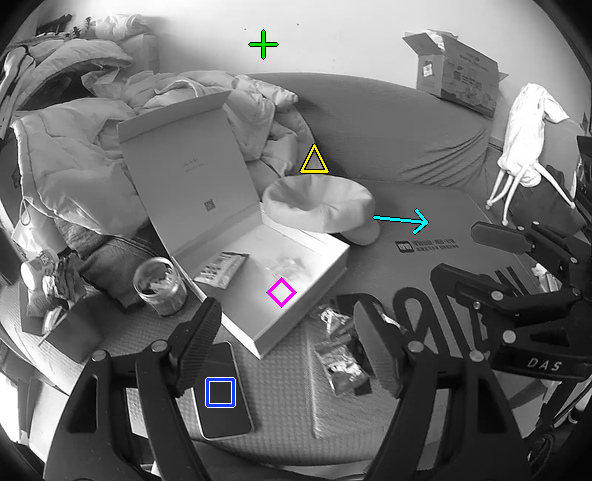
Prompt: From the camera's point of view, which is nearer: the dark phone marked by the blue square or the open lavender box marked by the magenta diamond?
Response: the dark phone

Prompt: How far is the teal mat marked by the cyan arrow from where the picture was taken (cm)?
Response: 51.5 cm

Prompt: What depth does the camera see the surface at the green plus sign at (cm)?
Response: 54.8 cm

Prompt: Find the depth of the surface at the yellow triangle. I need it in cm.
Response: 60.8 cm

